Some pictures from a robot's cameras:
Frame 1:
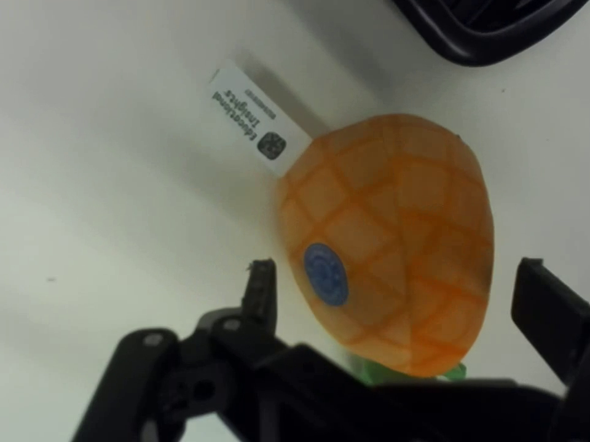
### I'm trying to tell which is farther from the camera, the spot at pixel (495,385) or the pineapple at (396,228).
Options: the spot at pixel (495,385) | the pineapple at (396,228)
the pineapple at (396,228)

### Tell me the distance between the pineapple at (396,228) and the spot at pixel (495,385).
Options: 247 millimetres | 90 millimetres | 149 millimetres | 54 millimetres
54 millimetres

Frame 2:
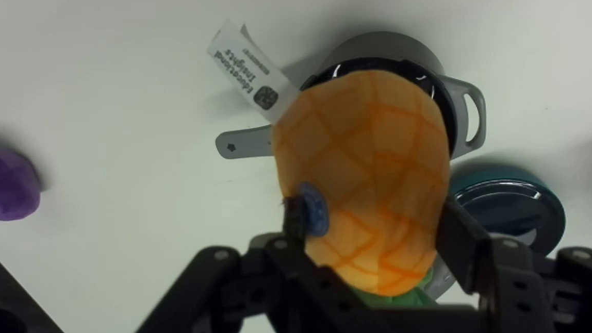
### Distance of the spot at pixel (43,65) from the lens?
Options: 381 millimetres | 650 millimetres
381 millimetres

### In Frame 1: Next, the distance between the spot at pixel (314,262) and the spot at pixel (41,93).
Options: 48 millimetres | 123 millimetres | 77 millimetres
123 millimetres

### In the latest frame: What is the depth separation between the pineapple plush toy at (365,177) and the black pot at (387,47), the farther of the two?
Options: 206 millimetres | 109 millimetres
109 millimetres

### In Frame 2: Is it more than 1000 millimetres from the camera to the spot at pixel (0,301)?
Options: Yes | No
Yes

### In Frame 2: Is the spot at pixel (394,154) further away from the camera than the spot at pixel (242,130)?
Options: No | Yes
No

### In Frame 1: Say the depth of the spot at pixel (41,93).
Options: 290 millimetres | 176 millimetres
176 millimetres

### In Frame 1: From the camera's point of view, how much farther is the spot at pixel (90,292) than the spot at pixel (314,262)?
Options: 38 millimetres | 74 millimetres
38 millimetres

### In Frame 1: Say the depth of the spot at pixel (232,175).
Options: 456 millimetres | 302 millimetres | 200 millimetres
200 millimetres

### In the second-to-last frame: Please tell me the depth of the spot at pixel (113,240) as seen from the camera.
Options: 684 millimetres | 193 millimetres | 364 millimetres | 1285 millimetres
193 millimetres

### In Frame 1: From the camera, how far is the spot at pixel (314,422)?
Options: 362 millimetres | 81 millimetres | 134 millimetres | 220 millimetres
81 millimetres

